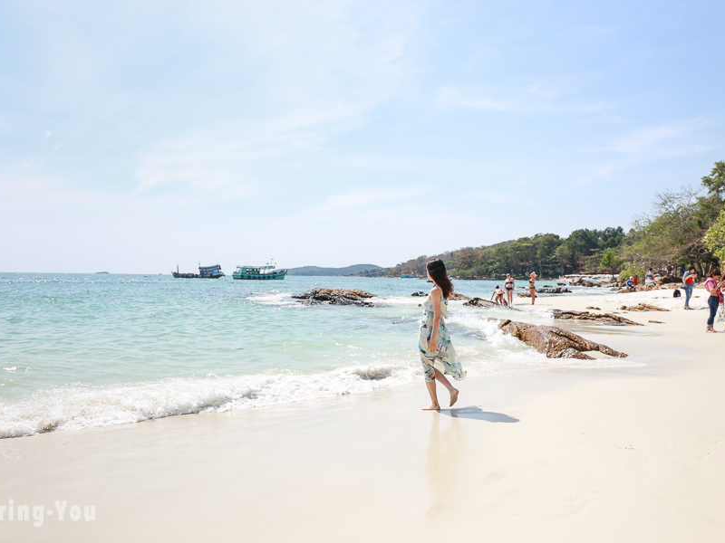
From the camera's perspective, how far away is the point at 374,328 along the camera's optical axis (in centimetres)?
1515

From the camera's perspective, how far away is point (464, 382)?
714 cm

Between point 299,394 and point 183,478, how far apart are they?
124 inches

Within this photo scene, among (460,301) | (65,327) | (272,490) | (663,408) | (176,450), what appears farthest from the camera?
(460,301)

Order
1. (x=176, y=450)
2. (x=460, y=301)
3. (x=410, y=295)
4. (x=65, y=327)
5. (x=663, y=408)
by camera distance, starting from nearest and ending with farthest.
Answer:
(x=176, y=450)
(x=663, y=408)
(x=65, y=327)
(x=460, y=301)
(x=410, y=295)

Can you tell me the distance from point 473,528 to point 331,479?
3.97ft

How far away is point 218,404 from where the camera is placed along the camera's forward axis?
5851mm

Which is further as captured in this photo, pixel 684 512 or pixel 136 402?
pixel 136 402

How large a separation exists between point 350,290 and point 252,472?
94.7 ft

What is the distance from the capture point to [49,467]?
11.9ft

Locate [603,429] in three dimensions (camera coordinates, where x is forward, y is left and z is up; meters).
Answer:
(4.22, -2.46, -1.63)

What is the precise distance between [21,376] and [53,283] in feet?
259

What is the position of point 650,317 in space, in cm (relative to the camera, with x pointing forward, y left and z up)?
(1884, -1310, -211)

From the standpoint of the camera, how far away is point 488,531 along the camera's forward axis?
2.46m

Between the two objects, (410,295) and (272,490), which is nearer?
(272,490)

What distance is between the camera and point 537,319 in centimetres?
1800

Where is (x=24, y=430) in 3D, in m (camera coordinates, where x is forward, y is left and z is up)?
(4.58, 3.87, -1.83)

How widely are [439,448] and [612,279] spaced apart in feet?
268

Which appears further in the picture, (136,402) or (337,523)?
(136,402)

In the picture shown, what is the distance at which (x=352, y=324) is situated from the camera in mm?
16586

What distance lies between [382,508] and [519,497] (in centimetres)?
96

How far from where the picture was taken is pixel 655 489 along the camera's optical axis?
291 centimetres

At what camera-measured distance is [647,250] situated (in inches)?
1680
